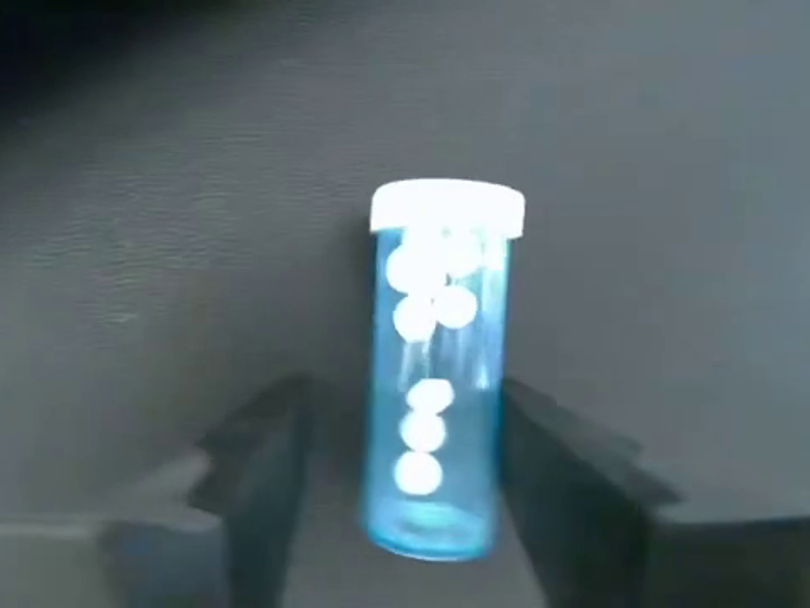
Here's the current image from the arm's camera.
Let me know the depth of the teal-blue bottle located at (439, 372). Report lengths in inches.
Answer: 3.5 in
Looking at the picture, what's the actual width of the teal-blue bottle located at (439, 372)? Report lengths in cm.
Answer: 2.2 cm
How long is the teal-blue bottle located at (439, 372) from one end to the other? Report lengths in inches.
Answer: 2.4 in
